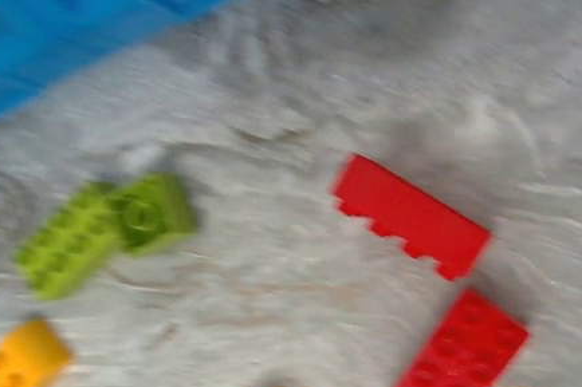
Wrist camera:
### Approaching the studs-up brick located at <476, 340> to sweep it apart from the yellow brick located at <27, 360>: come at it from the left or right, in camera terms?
left

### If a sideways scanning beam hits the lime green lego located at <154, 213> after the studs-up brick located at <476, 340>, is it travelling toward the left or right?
left

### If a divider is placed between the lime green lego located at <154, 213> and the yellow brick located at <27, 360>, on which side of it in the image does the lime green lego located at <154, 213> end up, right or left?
right

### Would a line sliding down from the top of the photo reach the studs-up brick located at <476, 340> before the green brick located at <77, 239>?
no

